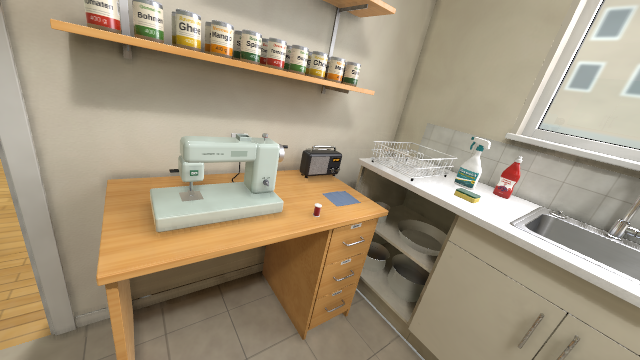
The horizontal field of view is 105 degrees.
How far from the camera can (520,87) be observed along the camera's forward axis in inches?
52.78

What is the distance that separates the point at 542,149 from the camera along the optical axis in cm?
128.6

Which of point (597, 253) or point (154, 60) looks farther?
point (597, 253)

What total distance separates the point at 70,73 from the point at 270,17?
2.562 ft

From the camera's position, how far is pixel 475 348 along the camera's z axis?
3.505 ft

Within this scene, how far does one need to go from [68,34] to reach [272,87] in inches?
28.87

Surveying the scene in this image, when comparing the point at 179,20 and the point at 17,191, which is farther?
the point at 17,191

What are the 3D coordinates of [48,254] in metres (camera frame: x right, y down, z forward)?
(-1.085, 0.298, 0.983)

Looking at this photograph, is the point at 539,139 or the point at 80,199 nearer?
the point at 80,199

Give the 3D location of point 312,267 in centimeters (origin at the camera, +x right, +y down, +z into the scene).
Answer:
(-3.7, 42.6, 119.8)

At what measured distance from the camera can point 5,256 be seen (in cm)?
144.6

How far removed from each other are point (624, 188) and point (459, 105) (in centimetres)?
84.9

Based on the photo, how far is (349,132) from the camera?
1693 mm

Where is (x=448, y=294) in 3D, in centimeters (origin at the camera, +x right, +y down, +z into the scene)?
(59.9, 53.4, 114.7)

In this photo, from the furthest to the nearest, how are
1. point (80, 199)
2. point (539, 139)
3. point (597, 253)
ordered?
1. point (539, 139)
2. point (597, 253)
3. point (80, 199)

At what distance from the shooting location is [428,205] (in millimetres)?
1790

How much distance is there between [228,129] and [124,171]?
18.24 inches

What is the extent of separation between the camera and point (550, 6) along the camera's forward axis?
1.226 meters

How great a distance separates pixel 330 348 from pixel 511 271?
0.946 m

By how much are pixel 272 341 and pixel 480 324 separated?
98.8cm

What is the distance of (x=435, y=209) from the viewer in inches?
68.91

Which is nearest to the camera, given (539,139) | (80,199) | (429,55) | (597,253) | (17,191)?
(17,191)

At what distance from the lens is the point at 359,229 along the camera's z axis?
3.939 feet
